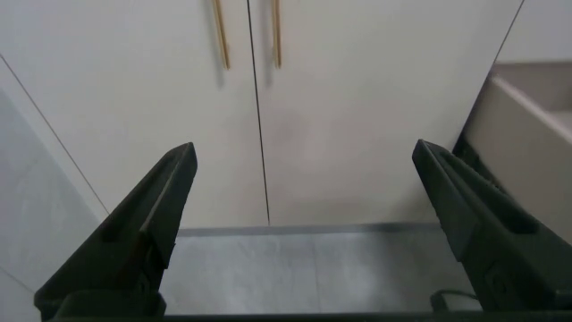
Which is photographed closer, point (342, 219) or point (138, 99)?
point (138, 99)

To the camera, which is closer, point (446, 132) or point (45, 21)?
point (45, 21)

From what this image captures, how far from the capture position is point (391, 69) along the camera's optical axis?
1.644 ft

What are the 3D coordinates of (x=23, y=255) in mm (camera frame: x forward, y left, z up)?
(516, 483, -170)

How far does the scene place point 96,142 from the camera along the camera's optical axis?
0.570 meters

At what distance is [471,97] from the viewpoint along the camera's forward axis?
0.546 metres

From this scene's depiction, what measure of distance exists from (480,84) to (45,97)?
2.582 feet

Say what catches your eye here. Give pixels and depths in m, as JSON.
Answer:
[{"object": "cabinet doors", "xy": [357, 116], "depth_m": 0.566}]

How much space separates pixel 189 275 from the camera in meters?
0.815

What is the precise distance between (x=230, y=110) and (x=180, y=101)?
89mm

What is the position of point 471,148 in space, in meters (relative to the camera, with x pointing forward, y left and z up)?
(0.600, -0.390, 0.030)

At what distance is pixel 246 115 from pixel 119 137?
0.848ft

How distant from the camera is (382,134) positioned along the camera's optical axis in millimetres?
598

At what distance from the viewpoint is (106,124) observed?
1.783ft

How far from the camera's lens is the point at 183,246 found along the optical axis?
87.9 cm

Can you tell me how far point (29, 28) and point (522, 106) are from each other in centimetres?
78.6

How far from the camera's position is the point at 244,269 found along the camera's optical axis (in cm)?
83.1

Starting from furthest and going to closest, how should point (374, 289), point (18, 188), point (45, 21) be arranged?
point (374, 289)
point (18, 188)
point (45, 21)
